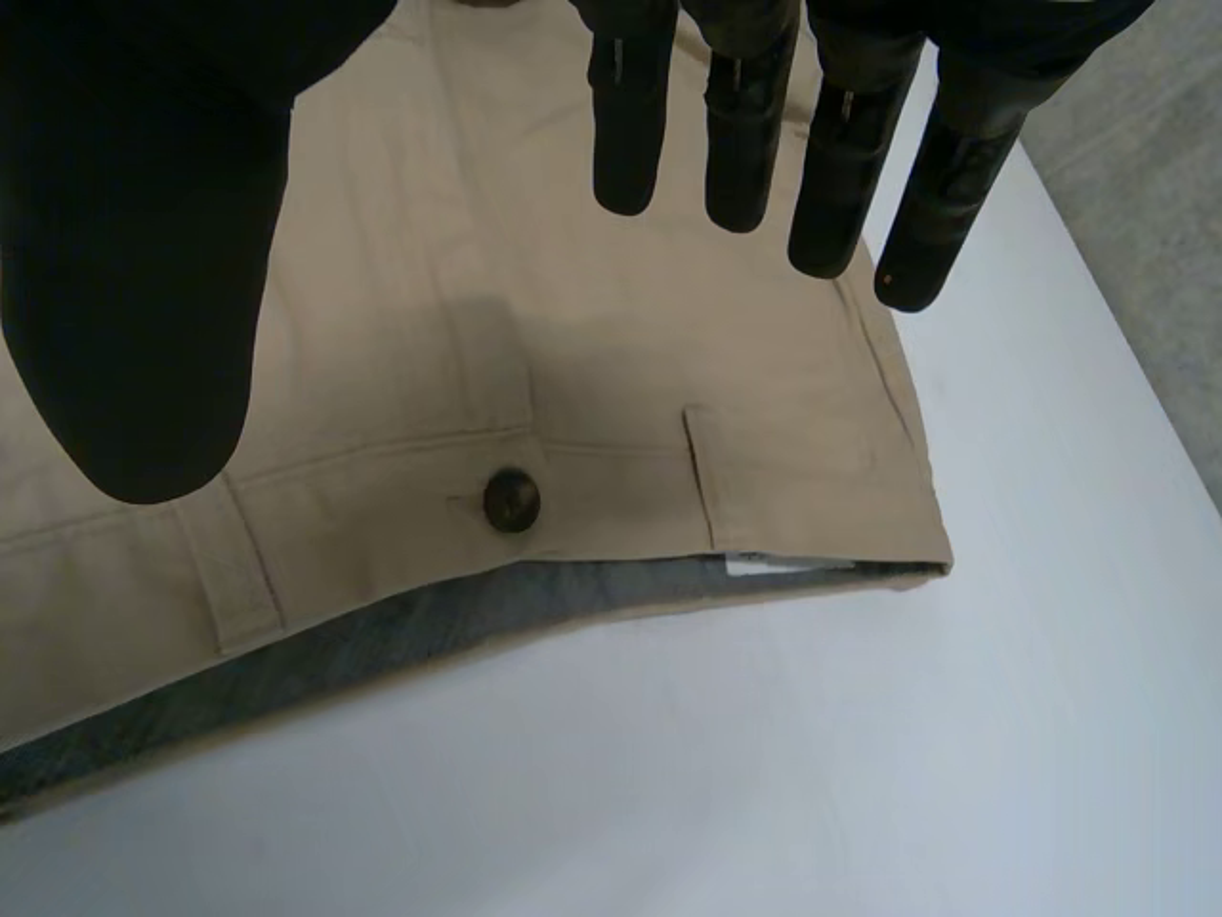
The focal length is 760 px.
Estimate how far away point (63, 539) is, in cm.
15.2
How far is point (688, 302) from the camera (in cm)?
30.8
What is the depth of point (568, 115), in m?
0.310
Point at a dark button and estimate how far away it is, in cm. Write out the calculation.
Location: (510, 495)
Edges: (512, 469), (512, 532)
Size in pixels = 532 - 469 = 63 px
Actual size: about 1.8 cm
Distance from the camera = focal length * actual size / size in pixels = 760 * 1.8 / 63 = 21.7 cm
